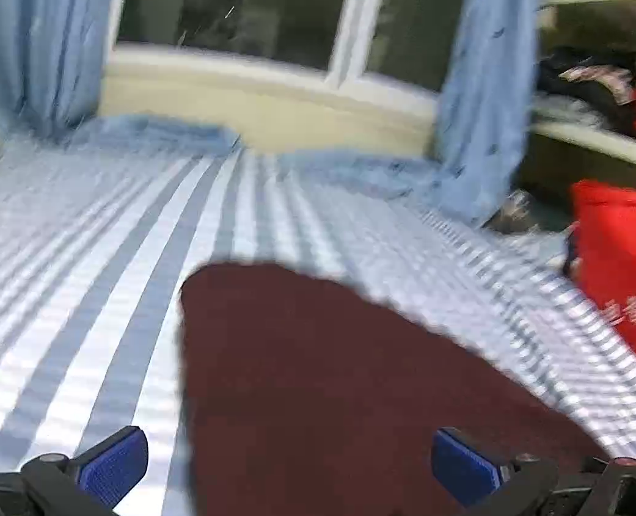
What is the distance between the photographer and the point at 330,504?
22.9 cm

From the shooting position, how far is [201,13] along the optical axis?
1.398m

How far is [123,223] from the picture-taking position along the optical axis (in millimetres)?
646

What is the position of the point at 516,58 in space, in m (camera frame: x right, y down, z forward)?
(0.622, -0.645, 1.234)

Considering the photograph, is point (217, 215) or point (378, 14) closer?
point (217, 215)

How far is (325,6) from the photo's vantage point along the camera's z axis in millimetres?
1461

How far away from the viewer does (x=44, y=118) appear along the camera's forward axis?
1131 mm

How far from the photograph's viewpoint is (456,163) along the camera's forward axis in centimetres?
134.4

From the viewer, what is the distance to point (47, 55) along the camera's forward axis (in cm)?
106.5

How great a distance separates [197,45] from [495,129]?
1021 mm

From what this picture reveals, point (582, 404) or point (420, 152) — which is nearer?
point (582, 404)

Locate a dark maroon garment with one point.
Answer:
[322, 375]

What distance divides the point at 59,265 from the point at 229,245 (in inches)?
9.83

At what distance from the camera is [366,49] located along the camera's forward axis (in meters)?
1.508

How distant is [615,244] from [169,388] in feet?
2.431

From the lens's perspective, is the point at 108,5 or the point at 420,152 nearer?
the point at 108,5

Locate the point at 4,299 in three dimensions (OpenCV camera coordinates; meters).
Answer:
(-0.318, 0.032, 0.381)

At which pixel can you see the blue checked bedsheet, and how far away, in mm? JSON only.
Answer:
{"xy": [29, 327], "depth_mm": 349}

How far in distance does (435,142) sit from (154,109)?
92.0 cm
